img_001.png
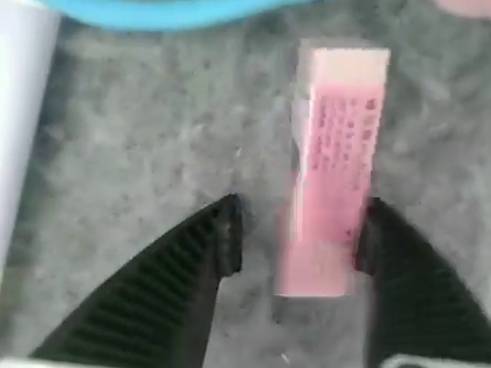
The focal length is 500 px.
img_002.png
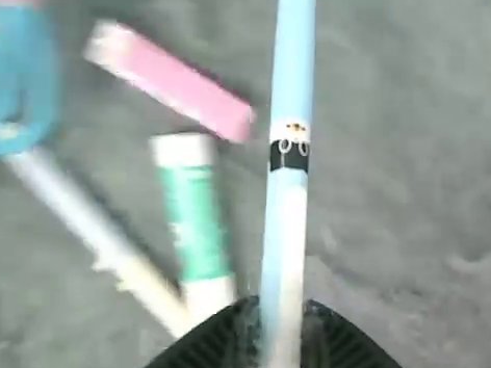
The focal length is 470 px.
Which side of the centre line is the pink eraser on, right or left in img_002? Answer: Left.
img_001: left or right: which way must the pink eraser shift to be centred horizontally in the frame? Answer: Left.
